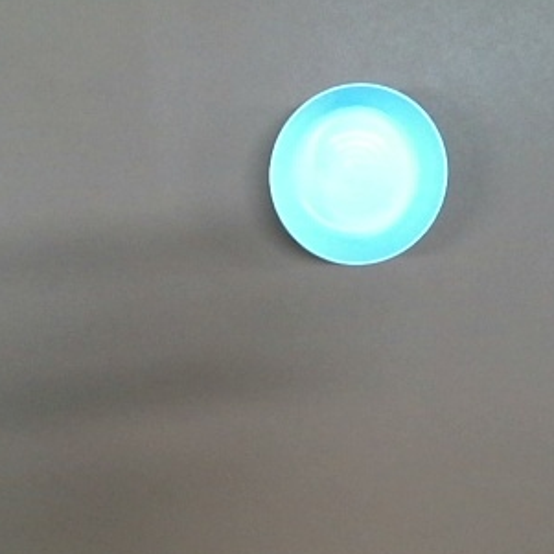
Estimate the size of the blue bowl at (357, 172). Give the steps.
True size ≈ 12.5 cm
Edge pixels: (267, 173), (448, 173)
Apparent size = 448 - 267 = 181 px
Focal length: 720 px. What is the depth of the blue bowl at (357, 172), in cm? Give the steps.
Distance from the camera = focal length · true size / apparent size = 720 · 12.5 / 181 = 49.7 cm
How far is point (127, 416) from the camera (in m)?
0.578
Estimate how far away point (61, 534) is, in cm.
61.2
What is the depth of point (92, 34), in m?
0.497
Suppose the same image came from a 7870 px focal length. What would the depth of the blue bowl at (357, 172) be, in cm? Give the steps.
Distance from the camera = focal length · true size / apparent size = 7870 · 12.5 / 181 = 543.5 cm
